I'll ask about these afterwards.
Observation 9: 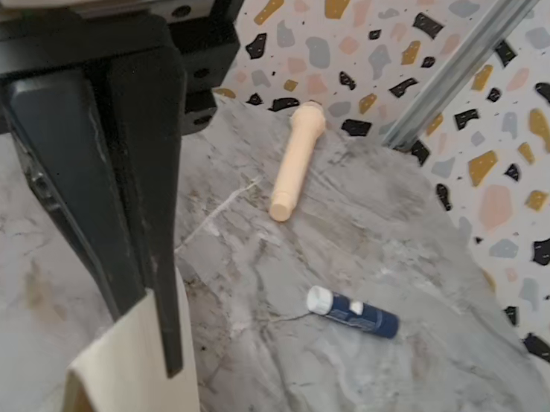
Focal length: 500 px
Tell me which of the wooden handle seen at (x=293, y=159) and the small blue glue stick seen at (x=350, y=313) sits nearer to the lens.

The small blue glue stick

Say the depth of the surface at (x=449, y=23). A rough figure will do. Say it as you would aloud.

Eight hundred thirty-two millimetres

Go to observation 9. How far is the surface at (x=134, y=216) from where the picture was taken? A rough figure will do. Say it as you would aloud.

One hundred twenty-six millimetres

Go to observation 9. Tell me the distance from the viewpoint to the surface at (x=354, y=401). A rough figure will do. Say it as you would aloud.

Four hundred ninety-eight millimetres

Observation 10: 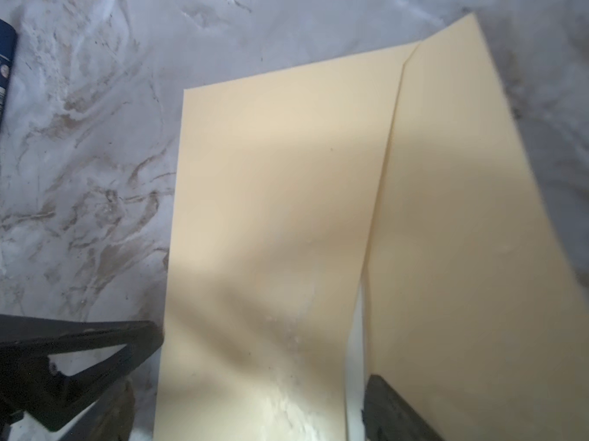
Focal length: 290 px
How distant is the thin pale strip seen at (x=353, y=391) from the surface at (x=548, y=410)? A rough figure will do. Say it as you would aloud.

Fifty-three millimetres

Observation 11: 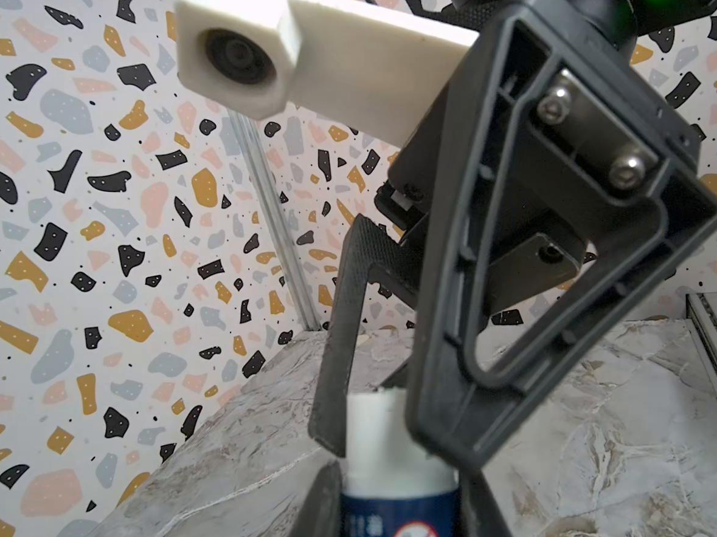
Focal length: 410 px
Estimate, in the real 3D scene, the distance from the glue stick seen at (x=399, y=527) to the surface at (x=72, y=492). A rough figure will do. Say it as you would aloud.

Six hundred fifty-two millimetres

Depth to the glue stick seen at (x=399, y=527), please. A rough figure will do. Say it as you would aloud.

Seventy-two millimetres

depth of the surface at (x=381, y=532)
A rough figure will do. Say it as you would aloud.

Seventy-one millimetres

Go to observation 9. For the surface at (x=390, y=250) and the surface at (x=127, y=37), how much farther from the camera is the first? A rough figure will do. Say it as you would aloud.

Five hundred seventy millimetres

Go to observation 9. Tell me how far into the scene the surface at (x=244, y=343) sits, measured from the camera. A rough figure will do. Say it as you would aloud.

Four hundred sixty-six millimetres

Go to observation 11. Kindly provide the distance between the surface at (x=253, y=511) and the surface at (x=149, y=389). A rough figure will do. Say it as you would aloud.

Two hundred sixty-six millimetres

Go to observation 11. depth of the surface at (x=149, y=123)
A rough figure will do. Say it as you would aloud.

Six hundred eighty-eight millimetres

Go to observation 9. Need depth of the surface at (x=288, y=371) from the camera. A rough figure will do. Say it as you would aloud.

Four hundred seventy-five millimetres

